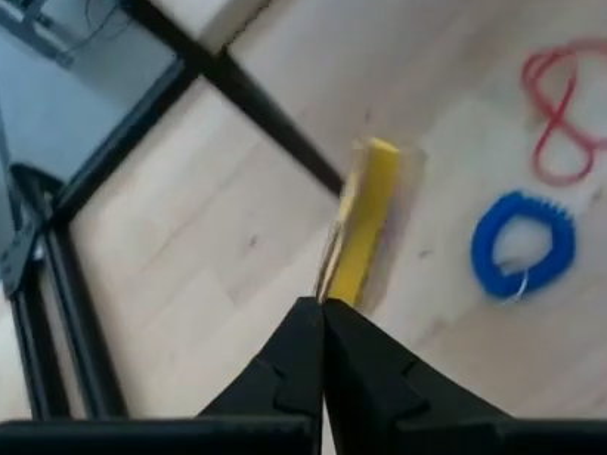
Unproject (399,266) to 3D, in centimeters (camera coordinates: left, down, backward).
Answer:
(-5.3, 2.2, -27.2)

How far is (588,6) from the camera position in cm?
25.9

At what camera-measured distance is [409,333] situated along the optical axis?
258mm

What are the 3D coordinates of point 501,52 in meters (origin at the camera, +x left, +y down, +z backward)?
(-0.112, -0.099, -0.278)

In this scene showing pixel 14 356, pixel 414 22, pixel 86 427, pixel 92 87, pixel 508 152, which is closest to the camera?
pixel 86 427

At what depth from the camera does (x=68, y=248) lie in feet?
1.491

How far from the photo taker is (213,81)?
20.8cm

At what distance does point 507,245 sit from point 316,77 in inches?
7.32

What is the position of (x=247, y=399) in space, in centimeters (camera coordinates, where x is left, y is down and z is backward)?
(0.7, 2.3, -6.2)

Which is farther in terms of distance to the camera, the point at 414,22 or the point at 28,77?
the point at 28,77

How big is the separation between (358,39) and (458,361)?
0.227m

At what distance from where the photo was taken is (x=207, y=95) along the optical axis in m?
0.420

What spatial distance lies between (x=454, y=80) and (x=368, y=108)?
5.6cm

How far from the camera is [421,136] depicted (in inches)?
11.42

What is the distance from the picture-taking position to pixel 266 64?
0.389 metres

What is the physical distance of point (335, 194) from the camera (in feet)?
1.016

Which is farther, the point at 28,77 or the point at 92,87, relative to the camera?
the point at 28,77

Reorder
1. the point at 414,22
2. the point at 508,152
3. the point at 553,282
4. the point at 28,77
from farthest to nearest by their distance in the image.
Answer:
the point at 28,77, the point at 414,22, the point at 508,152, the point at 553,282

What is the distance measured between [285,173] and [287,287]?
0.083 meters

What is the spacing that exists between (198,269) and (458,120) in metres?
0.208

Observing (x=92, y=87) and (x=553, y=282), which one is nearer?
(x=553, y=282)

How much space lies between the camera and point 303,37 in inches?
14.74

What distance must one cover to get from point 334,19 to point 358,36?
0.031 metres
